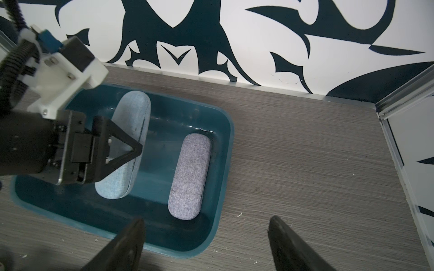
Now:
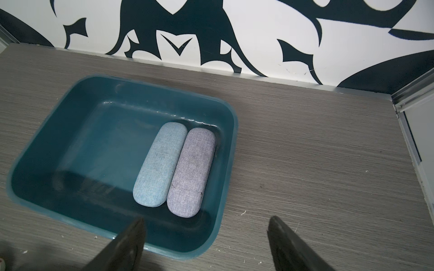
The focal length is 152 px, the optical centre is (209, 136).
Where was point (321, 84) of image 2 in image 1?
[311, 93]
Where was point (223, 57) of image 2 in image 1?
[219, 67]
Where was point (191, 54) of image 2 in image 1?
[189, 64]
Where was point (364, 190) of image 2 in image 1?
[352, 192]
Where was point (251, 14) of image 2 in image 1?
[245, 29]
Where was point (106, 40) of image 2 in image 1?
[108, 49]
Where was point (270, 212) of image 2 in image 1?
[265, 214]
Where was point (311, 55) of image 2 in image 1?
[301, 67]
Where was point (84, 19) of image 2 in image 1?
[87, 29]
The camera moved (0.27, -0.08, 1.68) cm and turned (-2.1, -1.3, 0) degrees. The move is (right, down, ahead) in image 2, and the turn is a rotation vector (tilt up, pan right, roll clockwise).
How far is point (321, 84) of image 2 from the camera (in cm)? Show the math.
Same point in image 1: (311, 93)
Lens distortion: small
Corrected for the turn = (311, 93) rotated by (2.1, 1.3, 0) degrees = (317, 86)
Parallax in x = 317 - 321 = -4 px, too small to triangulate
Depth by eye: about 41.4 cm
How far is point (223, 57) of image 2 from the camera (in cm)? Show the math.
Same point in image 1: (219, 67)
Lens distortion: small, but non-square pixels can throw off triangulation
Depth by eye: about 41.0 cm
